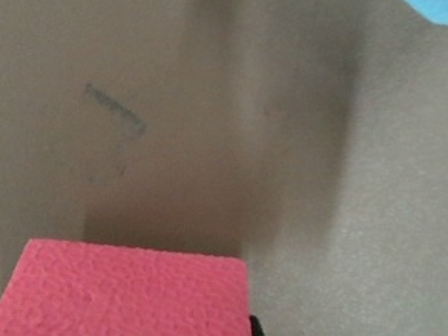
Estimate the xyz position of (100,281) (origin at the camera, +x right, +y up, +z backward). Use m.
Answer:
(-0.030, -0.027, -0.142)

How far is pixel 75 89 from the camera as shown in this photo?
0.524 feet

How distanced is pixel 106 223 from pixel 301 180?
5.6 cm

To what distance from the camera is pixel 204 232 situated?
0.560 feet

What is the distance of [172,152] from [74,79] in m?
0.034

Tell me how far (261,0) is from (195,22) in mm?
18

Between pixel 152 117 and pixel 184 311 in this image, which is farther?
pixel 152 117

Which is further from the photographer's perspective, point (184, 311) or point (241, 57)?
point (241, 57)

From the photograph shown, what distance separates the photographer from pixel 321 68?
0.158 metres

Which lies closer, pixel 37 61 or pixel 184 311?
pixel 184 311

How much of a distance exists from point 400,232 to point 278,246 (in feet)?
0.110

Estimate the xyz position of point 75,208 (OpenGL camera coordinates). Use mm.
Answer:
(-43, -11, -169)

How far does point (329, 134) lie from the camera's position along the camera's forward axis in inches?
6.40

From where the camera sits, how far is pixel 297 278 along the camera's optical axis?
17.4 cm

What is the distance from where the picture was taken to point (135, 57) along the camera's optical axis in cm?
15.7

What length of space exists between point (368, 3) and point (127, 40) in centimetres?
6.3

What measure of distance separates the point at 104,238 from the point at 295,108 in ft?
0.215

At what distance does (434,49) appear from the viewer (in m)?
0.156

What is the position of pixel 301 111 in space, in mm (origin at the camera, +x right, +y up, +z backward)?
(20, 15, -161)

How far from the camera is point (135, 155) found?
0.165 meters

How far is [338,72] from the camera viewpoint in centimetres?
15.8
